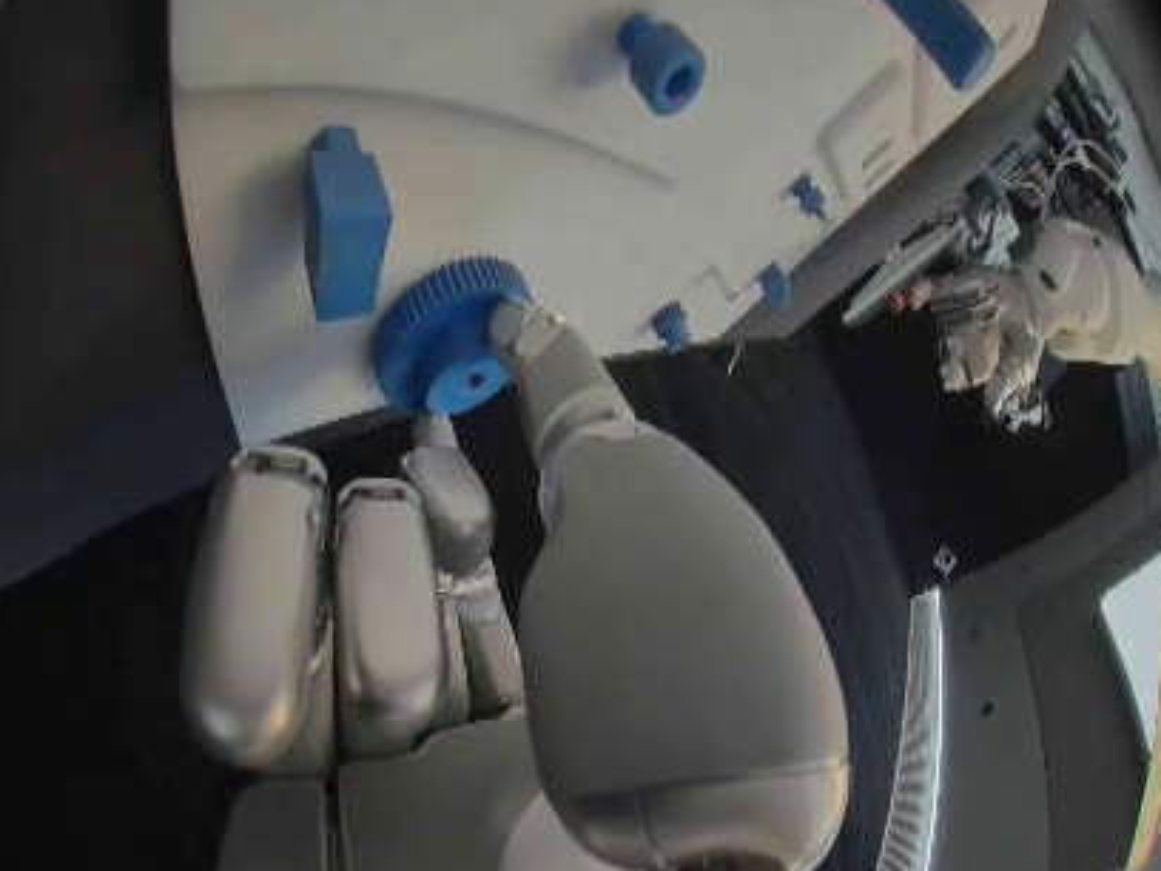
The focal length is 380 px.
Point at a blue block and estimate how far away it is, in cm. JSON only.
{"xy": [345, 223], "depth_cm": 5.0}
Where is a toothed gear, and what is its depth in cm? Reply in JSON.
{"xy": [451, 334], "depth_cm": 11.1}
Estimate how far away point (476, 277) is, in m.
0.10
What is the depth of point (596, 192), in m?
0.11
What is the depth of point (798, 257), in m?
0.25
